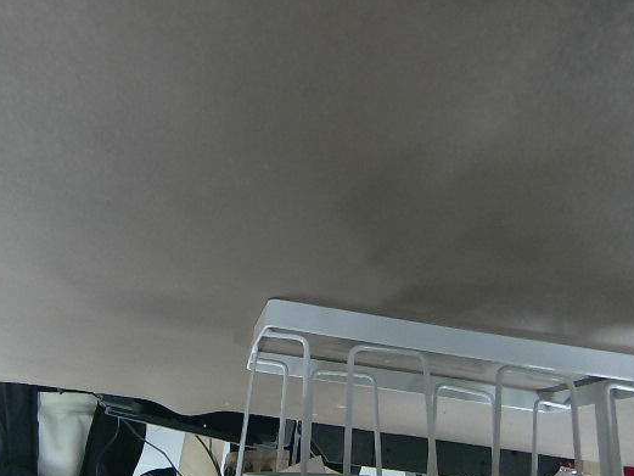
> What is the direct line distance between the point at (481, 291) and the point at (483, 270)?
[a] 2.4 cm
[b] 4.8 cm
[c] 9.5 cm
[a] 2.4 cm
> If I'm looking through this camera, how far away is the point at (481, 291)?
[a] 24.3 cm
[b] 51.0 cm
[a] 24.3 cm
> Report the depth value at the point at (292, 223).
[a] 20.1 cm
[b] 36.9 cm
[a] 20.1 cm
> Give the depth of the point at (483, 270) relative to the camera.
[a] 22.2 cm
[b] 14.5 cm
[a] 22.2 cm
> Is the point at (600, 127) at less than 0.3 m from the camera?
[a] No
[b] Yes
[b] Yes
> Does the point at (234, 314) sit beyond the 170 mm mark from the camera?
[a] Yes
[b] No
[a] Yes
